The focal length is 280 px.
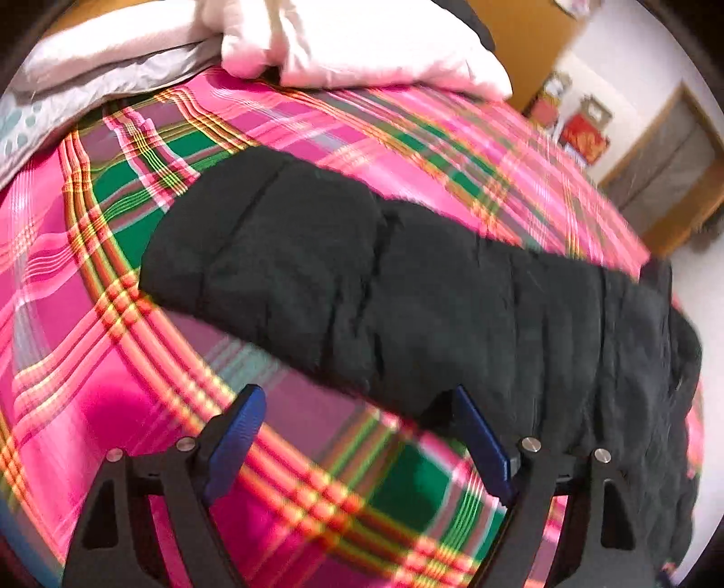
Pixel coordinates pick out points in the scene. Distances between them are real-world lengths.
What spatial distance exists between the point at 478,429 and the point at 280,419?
0.243ft

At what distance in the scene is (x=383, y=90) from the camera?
0.312 meters

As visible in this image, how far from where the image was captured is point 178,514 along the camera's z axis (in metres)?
0.038

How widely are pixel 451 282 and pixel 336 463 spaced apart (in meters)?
0.090

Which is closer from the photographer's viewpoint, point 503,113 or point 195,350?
point 195,350

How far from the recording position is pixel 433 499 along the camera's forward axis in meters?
0.102

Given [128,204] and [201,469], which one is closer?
[201,469]

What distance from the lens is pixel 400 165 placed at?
20.9 centimetres

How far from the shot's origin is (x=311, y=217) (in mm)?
116

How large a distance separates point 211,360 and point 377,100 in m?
0.347

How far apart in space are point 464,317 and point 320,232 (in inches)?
2.78

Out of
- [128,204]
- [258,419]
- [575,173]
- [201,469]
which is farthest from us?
[575,173]

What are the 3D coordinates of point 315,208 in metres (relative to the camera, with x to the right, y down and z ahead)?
(-0.019, -0.045, 0.118)

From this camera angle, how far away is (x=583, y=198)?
43.5 cm

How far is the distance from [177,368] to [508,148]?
1.710 ft

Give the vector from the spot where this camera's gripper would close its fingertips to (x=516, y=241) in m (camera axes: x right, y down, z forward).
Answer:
(0.143, -0.096, 0.085)

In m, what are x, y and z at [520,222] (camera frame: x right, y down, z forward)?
(0.164, -0.088, 0.236)

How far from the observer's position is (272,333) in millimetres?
105

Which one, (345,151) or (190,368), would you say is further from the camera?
(345,151)

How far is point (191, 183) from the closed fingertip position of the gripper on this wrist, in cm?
15.5

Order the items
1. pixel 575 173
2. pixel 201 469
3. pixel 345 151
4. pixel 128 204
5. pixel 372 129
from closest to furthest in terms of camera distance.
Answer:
pixel 201 469, pixel 128 204, pixel 345 151, pixel 372 129, pixel 575 173

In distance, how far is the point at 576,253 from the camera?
0.856 ft

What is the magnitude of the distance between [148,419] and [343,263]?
104mm

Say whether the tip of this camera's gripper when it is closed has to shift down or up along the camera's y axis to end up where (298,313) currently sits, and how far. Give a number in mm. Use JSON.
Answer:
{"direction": "up", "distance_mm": 33}

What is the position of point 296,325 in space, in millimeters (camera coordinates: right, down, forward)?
(-23, 6, 104)

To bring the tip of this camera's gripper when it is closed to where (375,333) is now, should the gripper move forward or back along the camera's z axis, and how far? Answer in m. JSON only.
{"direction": "back", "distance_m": 0.025}

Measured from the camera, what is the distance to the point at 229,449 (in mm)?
71
